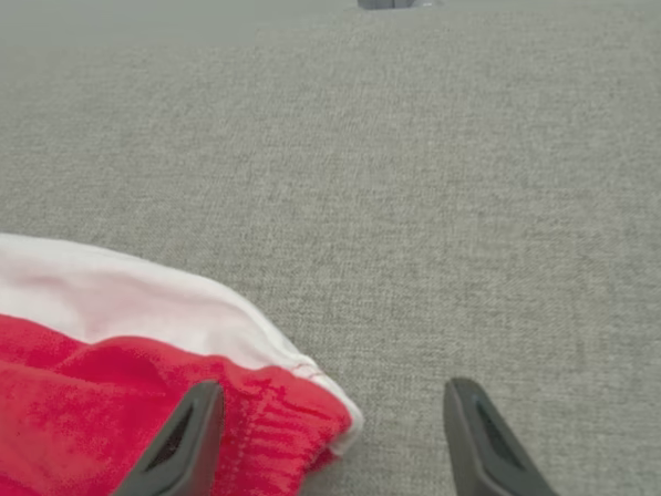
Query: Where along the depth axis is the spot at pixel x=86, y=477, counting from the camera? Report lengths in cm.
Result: 9.9 cm
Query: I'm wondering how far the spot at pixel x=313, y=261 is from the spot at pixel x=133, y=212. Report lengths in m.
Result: 0.073 m
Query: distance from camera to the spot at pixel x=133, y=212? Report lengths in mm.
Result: 197 mm
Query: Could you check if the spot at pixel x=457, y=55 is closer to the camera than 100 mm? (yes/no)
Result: no
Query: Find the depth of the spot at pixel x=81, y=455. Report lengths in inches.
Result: 4.0 in
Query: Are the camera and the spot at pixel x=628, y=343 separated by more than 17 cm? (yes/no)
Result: no
